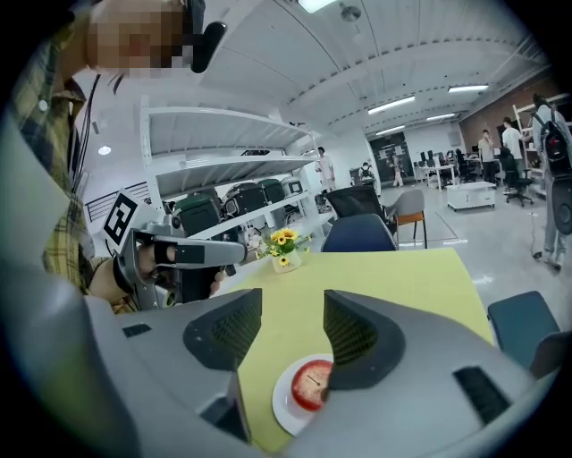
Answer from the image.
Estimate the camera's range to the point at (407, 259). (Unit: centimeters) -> 35.5 cm
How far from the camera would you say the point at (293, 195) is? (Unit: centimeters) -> 152.7 cm
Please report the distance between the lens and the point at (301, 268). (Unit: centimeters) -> 54.5 cm
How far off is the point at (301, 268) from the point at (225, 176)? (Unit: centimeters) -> 121.8 cm
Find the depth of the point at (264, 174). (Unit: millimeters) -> 1851 mm
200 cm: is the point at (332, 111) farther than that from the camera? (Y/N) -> Y
